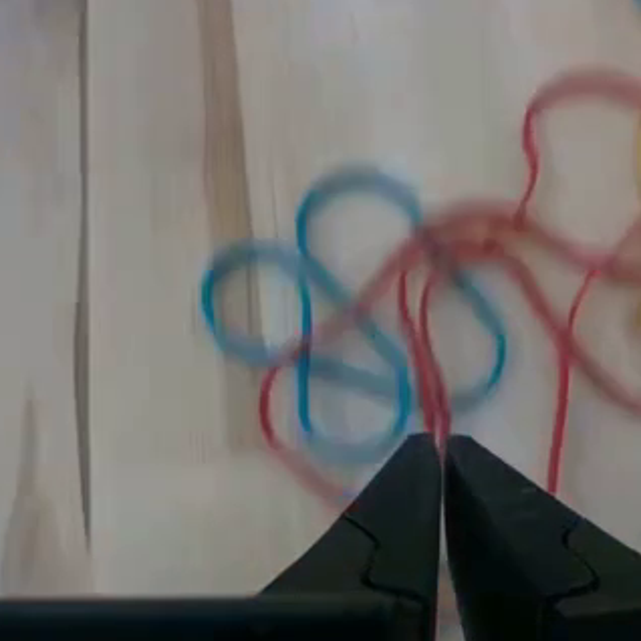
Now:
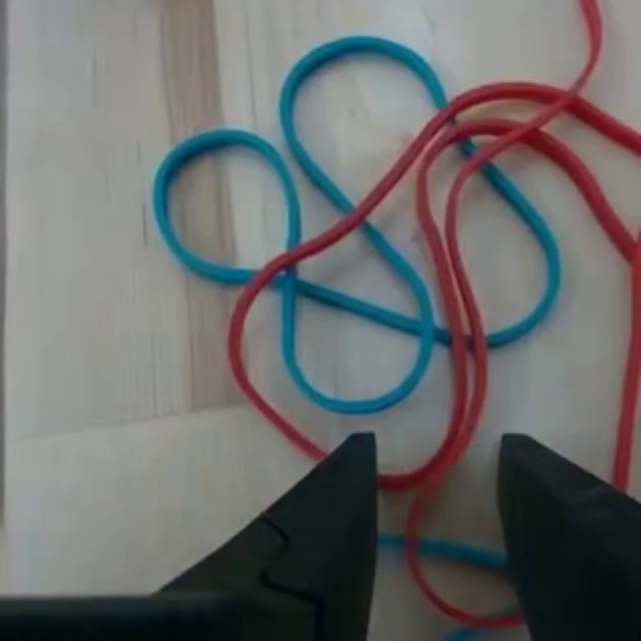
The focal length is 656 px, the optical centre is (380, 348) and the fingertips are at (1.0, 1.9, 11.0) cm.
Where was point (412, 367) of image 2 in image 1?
[394, 421]
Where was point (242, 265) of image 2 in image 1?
[267, 345]
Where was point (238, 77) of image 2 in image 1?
[263, 197]
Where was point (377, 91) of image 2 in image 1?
[368, 211]
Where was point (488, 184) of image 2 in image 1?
[452, 282]
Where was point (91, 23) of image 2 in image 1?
[152, 156]
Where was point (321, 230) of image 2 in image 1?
[326, 320]
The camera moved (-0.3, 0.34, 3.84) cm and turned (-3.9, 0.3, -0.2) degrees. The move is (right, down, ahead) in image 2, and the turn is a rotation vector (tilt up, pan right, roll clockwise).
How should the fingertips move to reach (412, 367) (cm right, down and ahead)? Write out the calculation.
Same point in image 1: (394, 421)
Lens distortion: small
Corrected for the turn = (394, 421) rotated by (3.9, -0.3, 0.2) degrees = (390, 376)
Disparity in x = 390 - 412 = -22 px
Pixels from centre = 390 - 380 = 10 px
Depth = (focal length × move right - pixels from centre × move ahead) / disparity = (656 × (-0.3) - 10 × 3.84) / (-22) = (-196.8 - 38.4) / (-22) = -235.2 / (-22) = 10.7 cm
Right of the camera = (x - centre x) × depth / focal length = (412 - 380) × 10.7 / 656 = 0.5 cm
Down from the camera = (y - centre y) × depth / focal length = (367 - 348) × 10.7 / 656 = 0.3 cm
Offset = (right, down, depth) - fingertips = (0.5, 0.3, 10.7) - (1.0, 1.9, 11.0) = (-0.5, -1.6, -0.3) cm
Would the fingertips close on that exact spot? maybe
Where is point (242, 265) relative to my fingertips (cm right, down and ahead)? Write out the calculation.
Same point in image 1: (267, 345)
Lens distortion: small
Corrected for the turn = (267, 345) rotated by (3.9, -0.3, 0.2) degrees = (263, 300)
Disparity in y = 300 - 265 = 35 px
Pixels from centre = 300 - 348 = -48 px
Depth = (focal length × move down - pixels from centre × move ahead) / disparity = (656 × 0.34 - (-48) × 3.84) / 35 = (223.04 - (-184.32)) / 35 = 407.36 / 35 = 11.6 cm
Right of the camera = (x - centre x) × depth / focal length = (242 - 380) × 11.6 / 656 = -2.4 cm
Down from the camera = (y - centre y) × depth / focal length = (265 - 348) × 11.6 / 656 = -1.5 cm
Offset = (right, down, depth) - fingertips = (-2.4, -1.5, 11.6) - (1.0, 1.9, 11.0) = (-3.4, -3.4, 0.6) cm
Would the fingertips close on that exact spot? no
